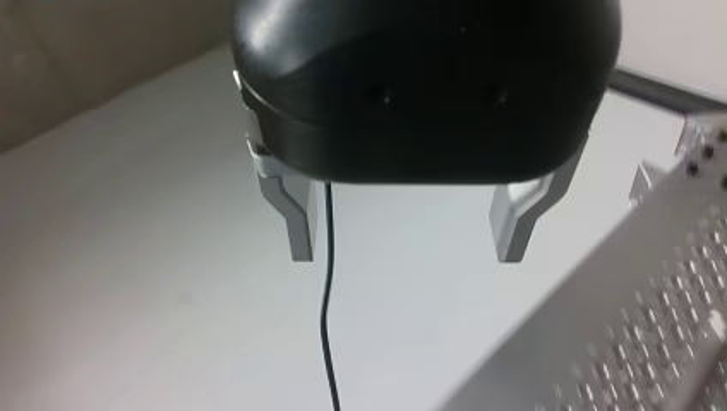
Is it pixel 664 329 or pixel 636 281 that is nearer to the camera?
pixel 664 329

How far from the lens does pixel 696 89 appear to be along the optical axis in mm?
601

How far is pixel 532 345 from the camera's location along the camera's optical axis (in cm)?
37.0

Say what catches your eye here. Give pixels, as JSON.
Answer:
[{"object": "thin dark wire", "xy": [328, 283]}]

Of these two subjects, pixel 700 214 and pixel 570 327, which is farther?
pixel 700 214

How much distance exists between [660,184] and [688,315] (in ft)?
0.463

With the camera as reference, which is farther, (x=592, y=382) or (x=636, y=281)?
(x=636, y=281)

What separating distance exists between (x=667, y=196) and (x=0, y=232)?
2.607 ft

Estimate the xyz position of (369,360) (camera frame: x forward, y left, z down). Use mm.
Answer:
(414, 0, 111)

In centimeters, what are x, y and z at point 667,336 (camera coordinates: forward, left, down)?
(36.1, -20.6, 7.9)

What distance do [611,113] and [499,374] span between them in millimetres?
399

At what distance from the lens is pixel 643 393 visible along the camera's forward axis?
13.20 inches

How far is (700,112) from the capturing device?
1.912 feet

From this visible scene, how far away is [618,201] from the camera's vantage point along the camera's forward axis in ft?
1.677

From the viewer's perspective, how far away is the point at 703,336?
0.357 m

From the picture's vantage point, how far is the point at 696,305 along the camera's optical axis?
0.375m

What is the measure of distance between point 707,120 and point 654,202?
0.535ft

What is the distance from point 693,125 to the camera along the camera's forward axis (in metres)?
0.546
